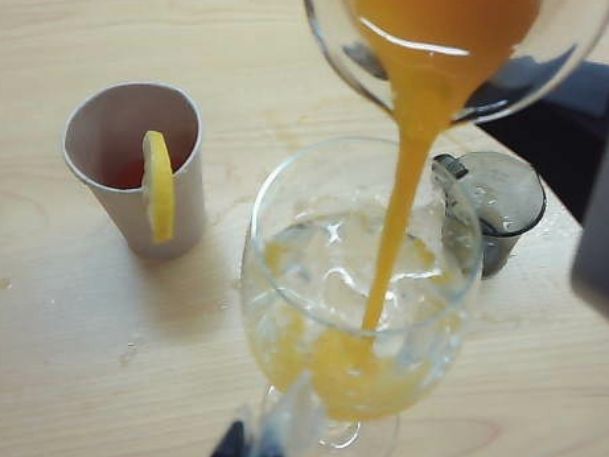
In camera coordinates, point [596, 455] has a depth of 33 cm.
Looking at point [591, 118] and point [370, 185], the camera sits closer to point [591, 118].
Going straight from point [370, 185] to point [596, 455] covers 23 cm.
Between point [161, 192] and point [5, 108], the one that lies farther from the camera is point [5, 108].
